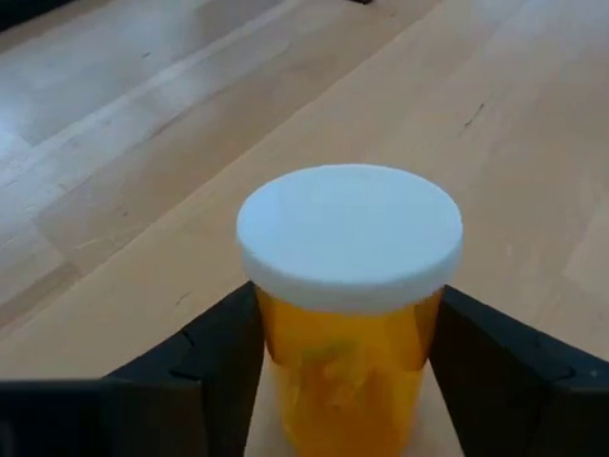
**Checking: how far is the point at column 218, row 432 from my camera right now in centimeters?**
7.1

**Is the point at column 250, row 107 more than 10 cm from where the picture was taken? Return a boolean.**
True

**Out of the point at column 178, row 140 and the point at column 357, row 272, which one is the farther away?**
point at column 178, row 140

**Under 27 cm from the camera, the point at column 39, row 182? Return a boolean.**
True

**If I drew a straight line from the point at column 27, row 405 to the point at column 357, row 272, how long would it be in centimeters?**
4.9

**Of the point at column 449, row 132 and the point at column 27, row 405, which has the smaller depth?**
point at column 27, row 405

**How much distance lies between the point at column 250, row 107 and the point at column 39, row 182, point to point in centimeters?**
11.0

